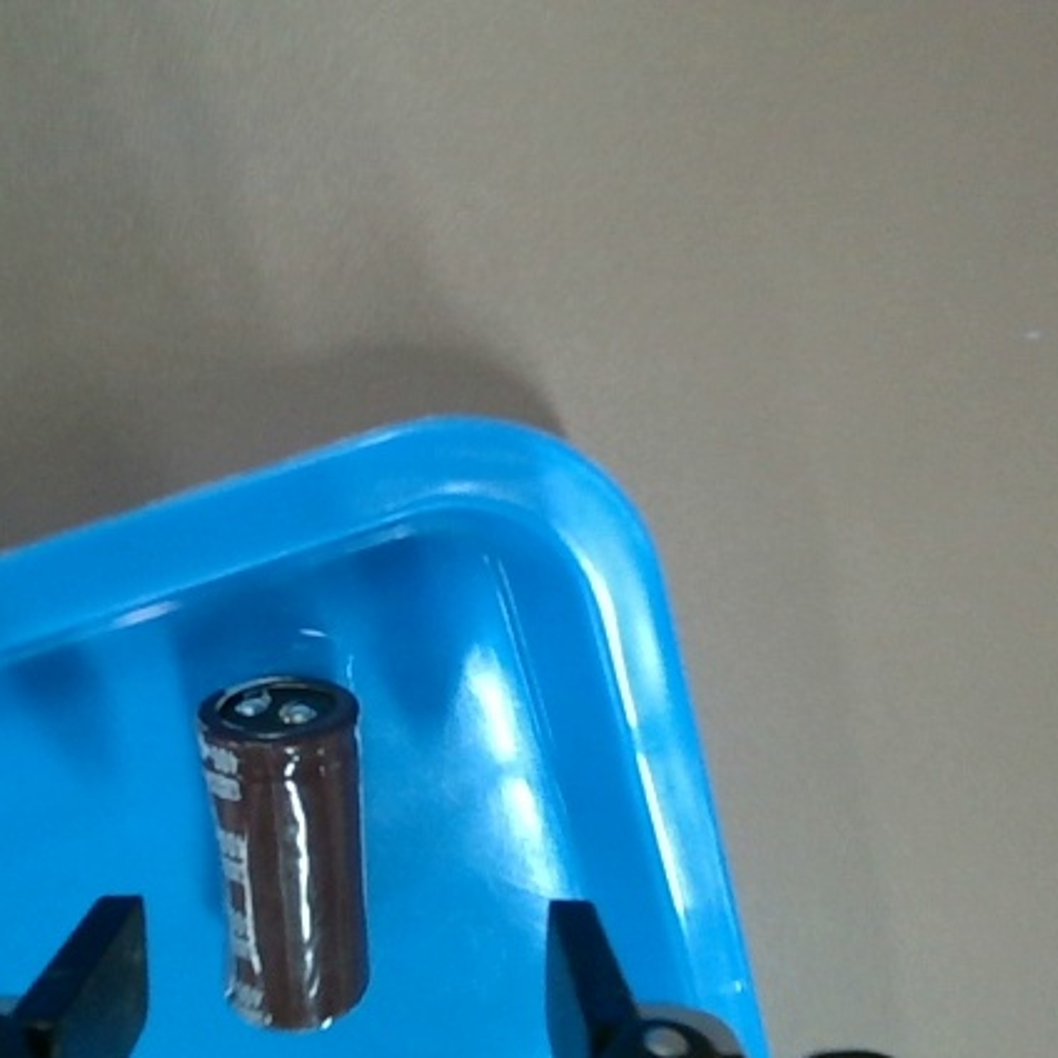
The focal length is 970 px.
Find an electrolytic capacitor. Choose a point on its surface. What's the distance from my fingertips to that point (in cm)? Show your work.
Where the fingertips would meet: pixel (344, 975), depth ≈ 16.4 cm
Electrolytic capacitor: pixel (280, 839), depth ≈ 17.0 cm
Forward = object depth - fingertip depth = 17.0 - 16.4 = 0.6 cm
Right of the fingertips ≈ -1.1 cm
Down from the fingertips ≈ -2.2 cm
Total distance = √(forward² + right² + down²) = √(0.6² + (-1.1)² + (-2.2)²) = 2.5 cm
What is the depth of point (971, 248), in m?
0.180
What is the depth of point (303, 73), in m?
0.160
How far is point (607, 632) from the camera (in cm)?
16.1
